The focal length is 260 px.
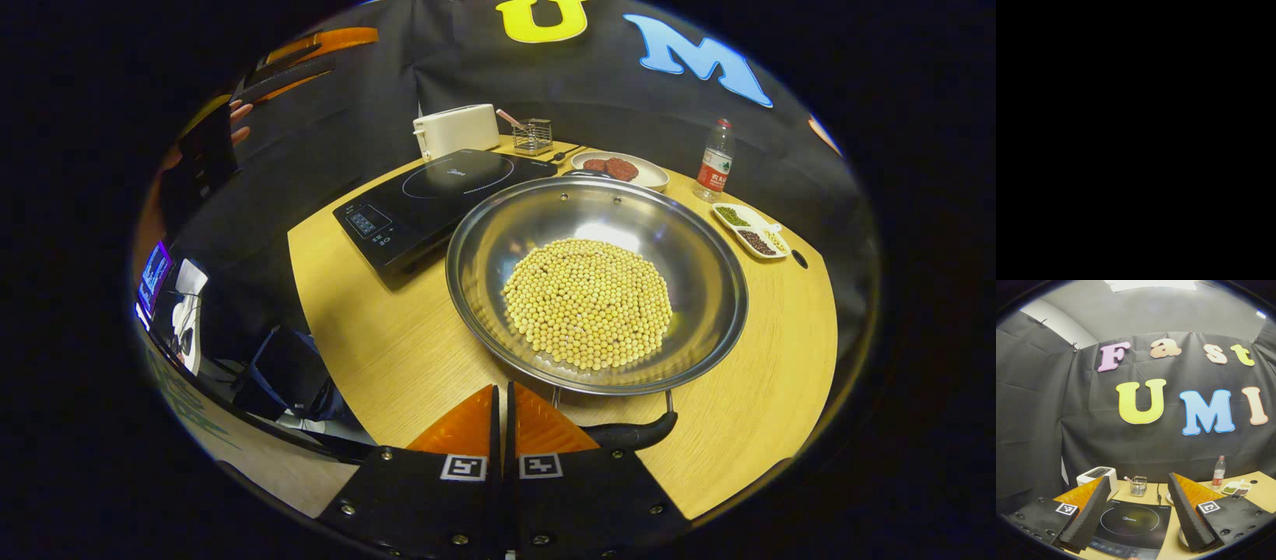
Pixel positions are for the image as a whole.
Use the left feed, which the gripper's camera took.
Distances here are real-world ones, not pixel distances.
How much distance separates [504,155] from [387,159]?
85.2cm

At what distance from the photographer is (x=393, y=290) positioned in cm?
27.7

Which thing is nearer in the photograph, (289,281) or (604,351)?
(604,351)

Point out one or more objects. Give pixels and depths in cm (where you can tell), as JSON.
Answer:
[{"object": "small wire basket", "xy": [533, 135]}, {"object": "water bottle", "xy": [715, 161]}, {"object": "white toaster", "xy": [456, 128], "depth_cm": 47.9}, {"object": "little divided dish", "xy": [752, 230]}, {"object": "round wooden table", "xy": [374, 334], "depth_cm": 23.6}]

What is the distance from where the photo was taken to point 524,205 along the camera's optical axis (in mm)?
271

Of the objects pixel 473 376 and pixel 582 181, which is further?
pixel 582 181

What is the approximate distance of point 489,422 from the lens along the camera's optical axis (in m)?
0.098

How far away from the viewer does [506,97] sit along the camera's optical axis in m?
0.586

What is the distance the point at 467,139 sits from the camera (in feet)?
1.721

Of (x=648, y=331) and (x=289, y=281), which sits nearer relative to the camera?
(x=648, y=331)

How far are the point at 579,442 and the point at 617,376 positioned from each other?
106mm

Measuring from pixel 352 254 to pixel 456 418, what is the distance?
1.106 ft

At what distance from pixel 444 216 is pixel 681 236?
0.285 meters

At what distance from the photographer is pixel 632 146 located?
0.493m

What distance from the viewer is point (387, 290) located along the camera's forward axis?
0.912 feet

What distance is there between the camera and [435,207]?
0.310 meters

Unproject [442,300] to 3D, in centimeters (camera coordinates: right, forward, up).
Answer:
(-6.1, 26.2, -1.7)

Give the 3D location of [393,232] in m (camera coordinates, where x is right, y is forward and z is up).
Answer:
(-0.129, 0.278, 0.073)
